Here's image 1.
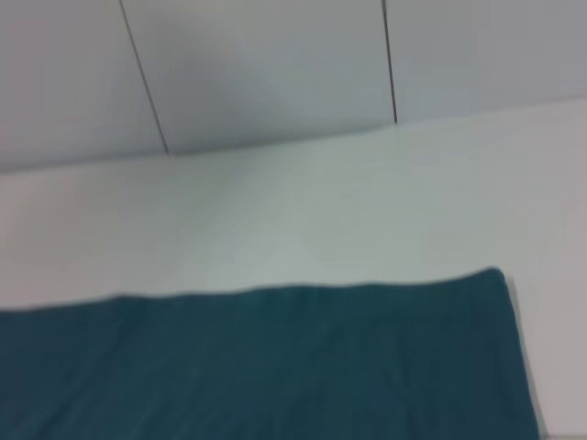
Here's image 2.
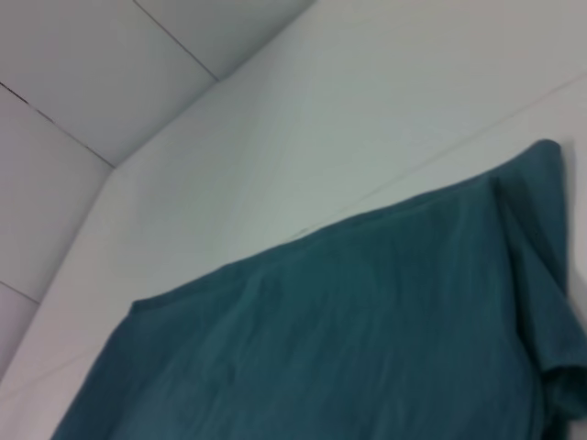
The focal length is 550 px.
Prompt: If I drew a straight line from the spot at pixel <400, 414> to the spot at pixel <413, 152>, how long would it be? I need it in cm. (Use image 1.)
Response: Somewhere around 44.9 centimetres.

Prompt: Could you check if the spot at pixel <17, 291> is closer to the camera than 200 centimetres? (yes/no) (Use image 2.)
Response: Yes.

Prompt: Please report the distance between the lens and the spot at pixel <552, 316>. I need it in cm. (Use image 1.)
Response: The spot at pixel <552, 316> sits about 40.4 centimetres away.

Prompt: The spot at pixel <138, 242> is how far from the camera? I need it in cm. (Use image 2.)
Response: 86.9 centimetres.

